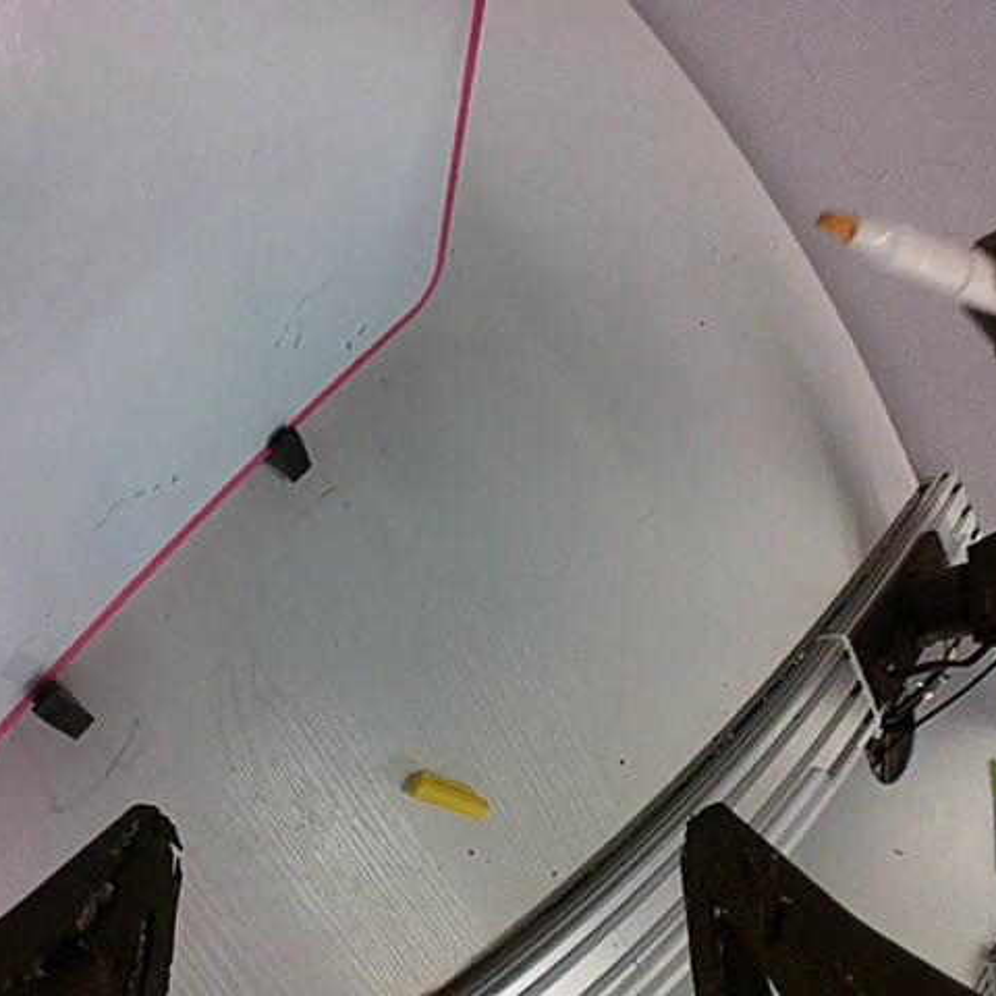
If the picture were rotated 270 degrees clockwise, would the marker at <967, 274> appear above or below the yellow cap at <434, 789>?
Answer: Above.
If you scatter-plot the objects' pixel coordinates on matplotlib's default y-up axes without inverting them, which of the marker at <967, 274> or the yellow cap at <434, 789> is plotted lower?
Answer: The marker.
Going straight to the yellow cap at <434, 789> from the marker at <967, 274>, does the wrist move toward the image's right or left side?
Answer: Left.
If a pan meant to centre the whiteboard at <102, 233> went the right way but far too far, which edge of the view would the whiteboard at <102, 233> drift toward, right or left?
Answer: Right.
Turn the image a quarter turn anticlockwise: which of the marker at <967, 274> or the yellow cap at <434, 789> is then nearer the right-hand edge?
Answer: The yellow cap.
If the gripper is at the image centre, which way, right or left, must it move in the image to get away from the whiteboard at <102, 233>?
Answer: Right.
